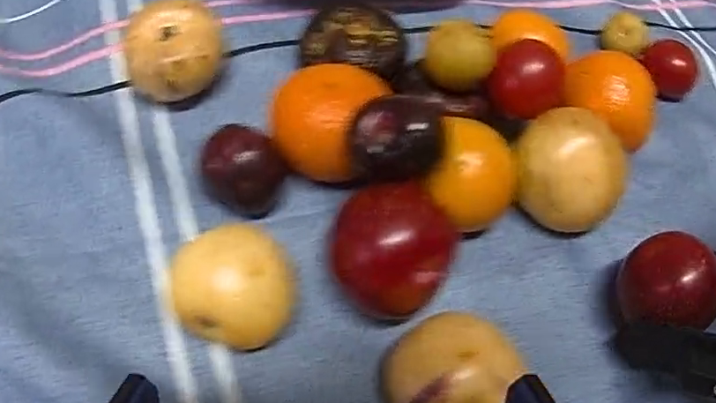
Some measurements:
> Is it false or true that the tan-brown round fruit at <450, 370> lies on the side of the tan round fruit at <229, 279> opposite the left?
True.
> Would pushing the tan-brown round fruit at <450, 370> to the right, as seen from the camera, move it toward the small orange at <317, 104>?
No.
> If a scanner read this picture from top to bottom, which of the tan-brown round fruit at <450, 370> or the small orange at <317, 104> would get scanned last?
The tan-brown round fruit.
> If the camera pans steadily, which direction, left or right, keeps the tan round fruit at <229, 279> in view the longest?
Left.
